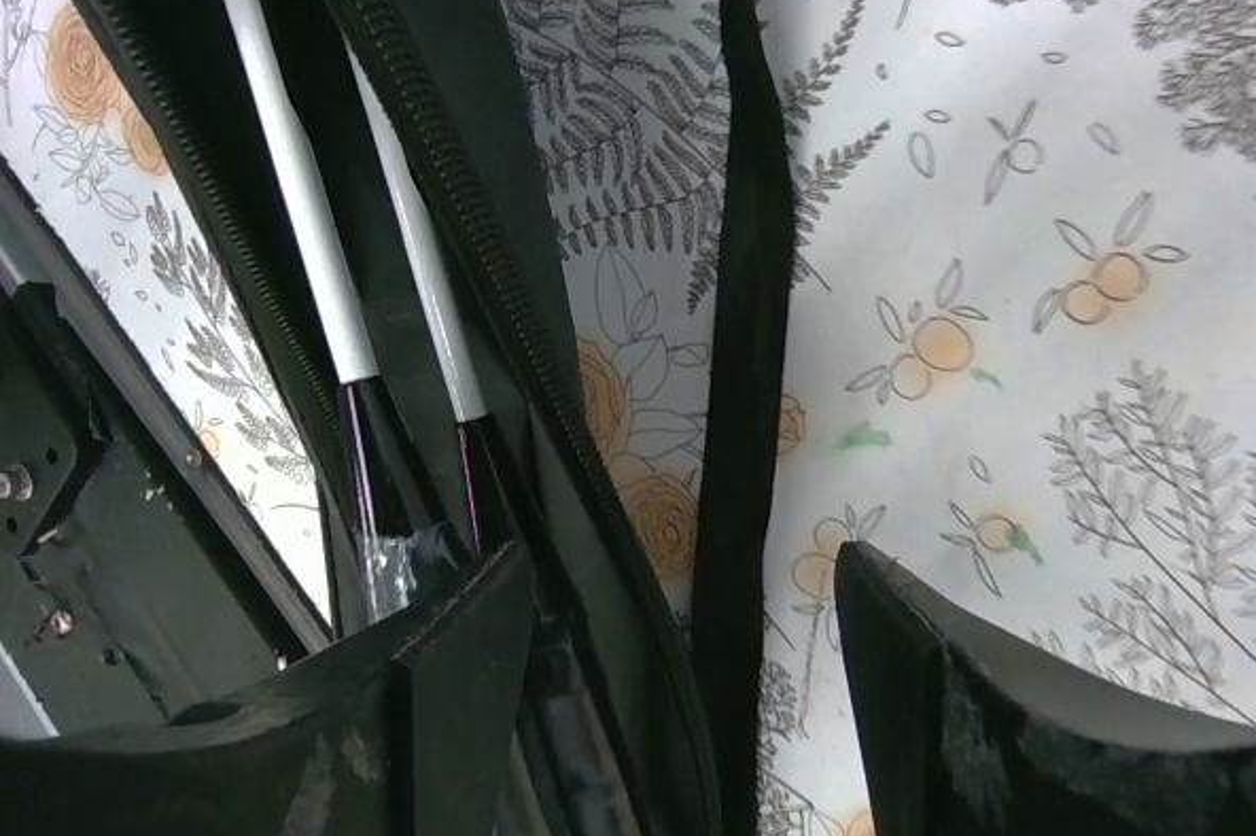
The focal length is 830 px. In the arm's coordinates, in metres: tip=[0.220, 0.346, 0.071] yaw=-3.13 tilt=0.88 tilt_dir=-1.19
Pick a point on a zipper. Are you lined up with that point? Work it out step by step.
Zipper: pixel (385, 39)
Going straight down, the gripper lands at: (776, 521)
Error right in the picture ≈ -0.029 m
Error up in the picture ≈ 0.082 m
Picture right, in the arm's axes = (cos(yaw), sin(yaw)) = (cos(-3.13), sin(-3.13)) = (-1.000, -0.012)
Picture up, in the arm's axes = (-sin(yaw), cos(yaw)) = (0.012, -1.000)
Move = error right × picture right + error up × picture up = -0.029 × (-1.000, -0.012) + 0.082 × (0.012, -1.000) = (0.030, -0.082) m
Goal = tip + move = (0.220, 0.346) + (0.030, -0.082) = (0.250, 0.264) m
Distance to move = √(0.030² + (-0.082)²) = 0.087 m
Lined up (within 0.02 m)? 0.087 ≥ 0.02, so no
